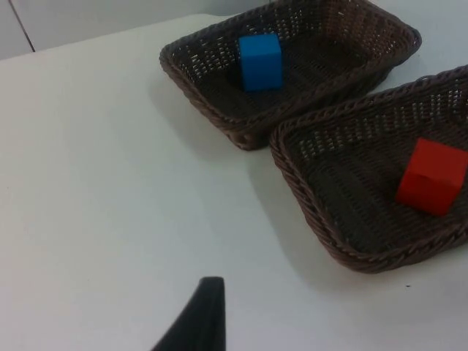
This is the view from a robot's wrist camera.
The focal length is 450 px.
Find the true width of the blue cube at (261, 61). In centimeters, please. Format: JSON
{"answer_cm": 5}
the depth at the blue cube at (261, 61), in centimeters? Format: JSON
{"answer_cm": 55}
